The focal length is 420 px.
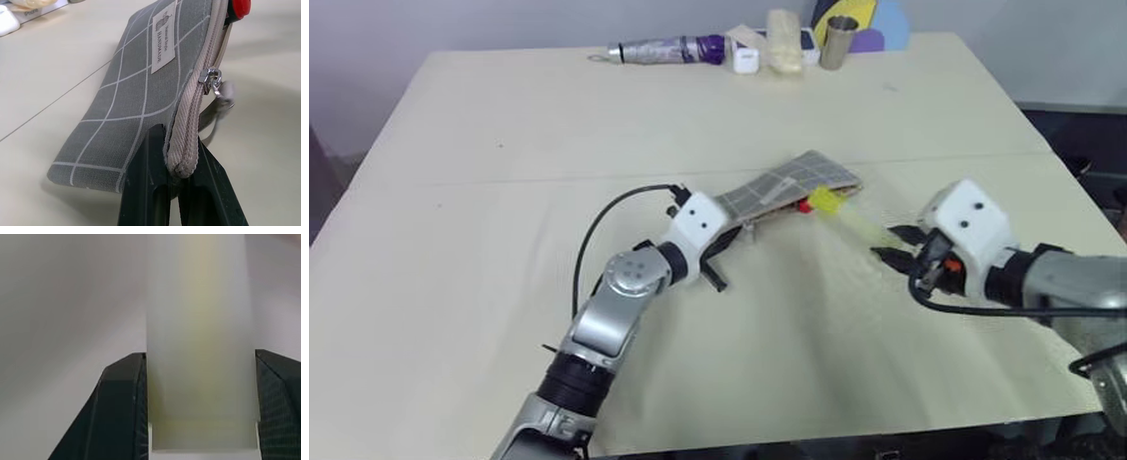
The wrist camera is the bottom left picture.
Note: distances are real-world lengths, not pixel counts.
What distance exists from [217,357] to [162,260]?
1.01 inches

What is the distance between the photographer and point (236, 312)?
92 mm

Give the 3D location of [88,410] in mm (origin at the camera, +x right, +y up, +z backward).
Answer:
(-10, -11, -72)

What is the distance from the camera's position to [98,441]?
0.067 metres

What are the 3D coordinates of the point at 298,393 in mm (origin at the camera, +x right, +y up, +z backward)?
(25, -8, -72)

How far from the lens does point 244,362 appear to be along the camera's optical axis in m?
0.089

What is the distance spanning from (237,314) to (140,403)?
0.032m

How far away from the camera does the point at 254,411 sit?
0.286ft

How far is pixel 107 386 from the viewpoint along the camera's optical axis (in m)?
0.076

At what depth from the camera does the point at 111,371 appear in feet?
0.266

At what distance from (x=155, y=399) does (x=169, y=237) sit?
0.123 feet

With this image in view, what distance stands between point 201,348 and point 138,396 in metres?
0.021

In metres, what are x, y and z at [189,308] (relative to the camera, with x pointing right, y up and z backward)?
(0.009, 0.008, -0.092)

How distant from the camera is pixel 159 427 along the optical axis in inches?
3.39

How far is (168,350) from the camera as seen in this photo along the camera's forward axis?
90 mm

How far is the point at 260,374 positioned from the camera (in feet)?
0.284
